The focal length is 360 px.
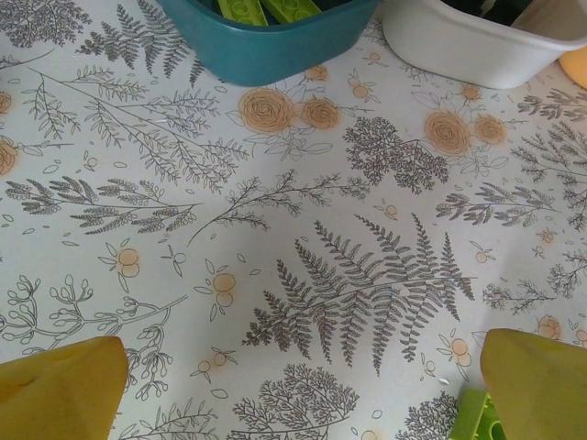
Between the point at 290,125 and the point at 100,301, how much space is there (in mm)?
169

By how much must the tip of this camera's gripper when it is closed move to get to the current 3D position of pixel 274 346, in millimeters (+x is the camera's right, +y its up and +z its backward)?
(-15, -39, -114)

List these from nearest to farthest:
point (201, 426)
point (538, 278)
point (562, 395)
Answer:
point (562, 395) < point (201, 426) < point (538, 278)

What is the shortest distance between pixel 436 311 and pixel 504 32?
0.200m

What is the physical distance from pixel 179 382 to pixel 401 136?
0.229 metres

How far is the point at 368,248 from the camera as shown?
0.789ft

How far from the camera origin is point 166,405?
0.615ft

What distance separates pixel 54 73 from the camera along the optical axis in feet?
0.788

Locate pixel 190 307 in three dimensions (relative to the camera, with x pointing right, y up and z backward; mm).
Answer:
(-62, -50, -206)

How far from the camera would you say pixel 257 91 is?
267mm

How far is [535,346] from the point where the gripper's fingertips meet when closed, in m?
0.054

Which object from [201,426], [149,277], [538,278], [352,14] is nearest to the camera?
[201,426]

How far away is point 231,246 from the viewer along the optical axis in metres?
0.224

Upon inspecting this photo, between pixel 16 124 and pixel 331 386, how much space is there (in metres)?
0.253

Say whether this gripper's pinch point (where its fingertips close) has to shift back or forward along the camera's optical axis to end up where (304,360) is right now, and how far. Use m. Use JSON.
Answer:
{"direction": "forward", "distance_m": 0.115}

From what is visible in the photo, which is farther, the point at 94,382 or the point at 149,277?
the point at 149,277

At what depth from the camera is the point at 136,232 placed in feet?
0.705

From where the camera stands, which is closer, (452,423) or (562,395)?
(562,395)

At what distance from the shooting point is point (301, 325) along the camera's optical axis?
0.705ft

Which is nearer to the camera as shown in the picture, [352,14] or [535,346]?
[535,346]

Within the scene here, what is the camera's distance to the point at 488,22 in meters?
0.245

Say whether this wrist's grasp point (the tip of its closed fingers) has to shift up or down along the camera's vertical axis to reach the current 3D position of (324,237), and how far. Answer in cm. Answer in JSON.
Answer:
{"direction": "up", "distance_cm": 2.3}

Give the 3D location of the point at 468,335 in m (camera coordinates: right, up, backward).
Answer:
(0.113, -0.075, -0.233)

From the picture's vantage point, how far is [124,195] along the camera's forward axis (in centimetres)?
22.1

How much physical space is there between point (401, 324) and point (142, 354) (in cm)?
15.5

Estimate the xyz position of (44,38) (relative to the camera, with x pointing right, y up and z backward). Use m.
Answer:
(-0.177, 0.128, -0.248)

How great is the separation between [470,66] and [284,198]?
0.195 m
